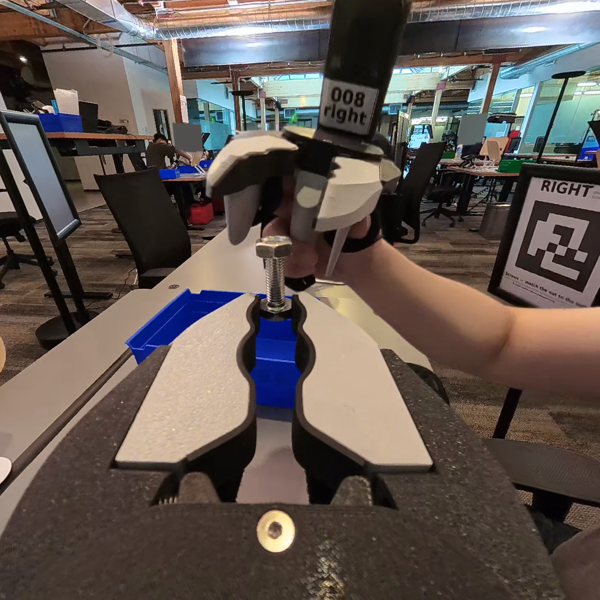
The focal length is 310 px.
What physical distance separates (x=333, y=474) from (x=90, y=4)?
230.52 inches

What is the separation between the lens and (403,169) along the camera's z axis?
186.3 cm

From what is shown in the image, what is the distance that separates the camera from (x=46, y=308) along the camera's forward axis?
7.365ft

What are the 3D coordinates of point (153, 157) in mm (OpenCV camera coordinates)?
(-2031, -1940, 4195)

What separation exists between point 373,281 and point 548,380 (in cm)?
21.6

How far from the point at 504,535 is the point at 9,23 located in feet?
26.74

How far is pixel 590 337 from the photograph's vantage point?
0.32 metres

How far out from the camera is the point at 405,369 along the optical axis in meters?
0.09

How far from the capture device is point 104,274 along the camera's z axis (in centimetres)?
289.0

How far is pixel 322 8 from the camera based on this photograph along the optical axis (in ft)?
15.47

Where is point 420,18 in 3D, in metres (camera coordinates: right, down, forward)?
(1.673, -3.972, 4.716)

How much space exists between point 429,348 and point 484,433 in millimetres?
1270

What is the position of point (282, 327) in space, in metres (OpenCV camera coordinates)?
(-0.039, 0.058, 0.630)

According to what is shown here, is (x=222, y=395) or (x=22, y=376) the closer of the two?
(x=222, y=395)

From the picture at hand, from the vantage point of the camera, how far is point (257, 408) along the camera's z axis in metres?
0.47

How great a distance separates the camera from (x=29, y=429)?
0.41 m

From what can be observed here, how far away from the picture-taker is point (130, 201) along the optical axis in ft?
4.44

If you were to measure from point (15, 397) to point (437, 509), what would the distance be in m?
0.66

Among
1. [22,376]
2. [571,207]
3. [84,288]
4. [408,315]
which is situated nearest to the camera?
[408,315]

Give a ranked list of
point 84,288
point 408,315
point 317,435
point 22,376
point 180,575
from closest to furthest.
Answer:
point 180,575, point 317,435, point 408,315, point 22,376, point 84,288

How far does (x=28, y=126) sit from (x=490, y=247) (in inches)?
160.96

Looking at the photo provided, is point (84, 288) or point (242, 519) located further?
point (84, 288)
